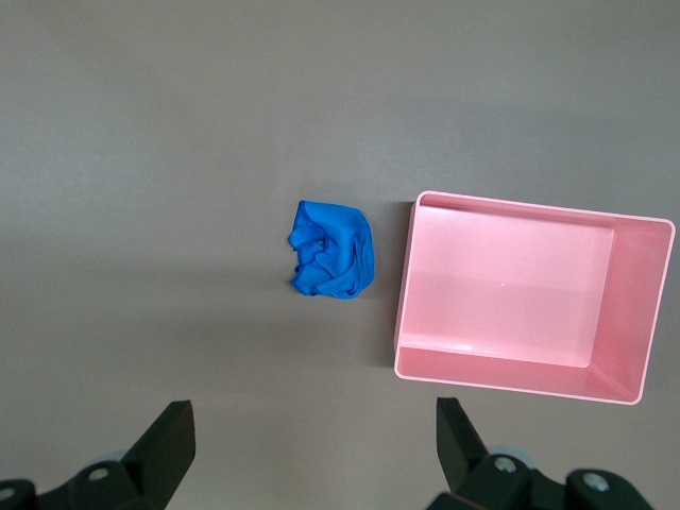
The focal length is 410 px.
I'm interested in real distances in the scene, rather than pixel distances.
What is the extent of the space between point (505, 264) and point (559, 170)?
0.158 metres

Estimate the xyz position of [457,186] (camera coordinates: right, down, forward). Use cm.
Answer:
(17.0, -10.4, 60.8)

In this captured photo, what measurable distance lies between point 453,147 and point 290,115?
0.243 m

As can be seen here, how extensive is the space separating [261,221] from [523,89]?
0.428 m

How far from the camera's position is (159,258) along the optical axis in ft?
2.070

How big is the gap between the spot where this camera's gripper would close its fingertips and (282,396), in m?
0.521

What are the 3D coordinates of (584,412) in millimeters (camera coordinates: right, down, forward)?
(381, 246, 641)

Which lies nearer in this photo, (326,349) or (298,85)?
(298,85)

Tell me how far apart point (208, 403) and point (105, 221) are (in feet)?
1.070

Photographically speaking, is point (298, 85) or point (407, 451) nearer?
point (298, 85)

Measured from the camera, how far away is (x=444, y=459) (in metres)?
0.137

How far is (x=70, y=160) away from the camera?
2.026ft

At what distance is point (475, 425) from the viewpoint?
2.125ft

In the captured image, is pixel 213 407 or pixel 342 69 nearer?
pixel 342 69

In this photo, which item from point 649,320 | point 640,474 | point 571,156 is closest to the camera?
point 649,320

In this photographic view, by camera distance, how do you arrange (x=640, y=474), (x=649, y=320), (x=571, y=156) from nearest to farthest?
1. (x=649, y=320)
2. (x=571, y=156)
3. (x=640, y=474)

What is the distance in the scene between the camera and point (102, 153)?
0.615m

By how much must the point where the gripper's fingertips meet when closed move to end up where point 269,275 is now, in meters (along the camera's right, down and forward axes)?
(-0.101, -0.031, 0.467)

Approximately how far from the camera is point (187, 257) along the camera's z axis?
63.0 centimetres

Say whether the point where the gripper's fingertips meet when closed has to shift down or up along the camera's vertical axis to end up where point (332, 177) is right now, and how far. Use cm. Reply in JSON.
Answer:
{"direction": "up", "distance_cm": 17.7}

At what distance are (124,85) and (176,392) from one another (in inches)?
18.79

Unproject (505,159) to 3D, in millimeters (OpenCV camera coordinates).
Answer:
(239, -142, 601)

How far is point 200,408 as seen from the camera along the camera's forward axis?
2.152ft

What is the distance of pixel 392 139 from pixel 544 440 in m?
0.528

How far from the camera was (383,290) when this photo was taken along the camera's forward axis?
62.9 centimetres

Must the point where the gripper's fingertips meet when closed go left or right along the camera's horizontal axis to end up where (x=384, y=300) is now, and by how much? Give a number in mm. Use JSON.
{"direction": "right", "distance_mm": 74}

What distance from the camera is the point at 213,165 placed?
61.4 cm
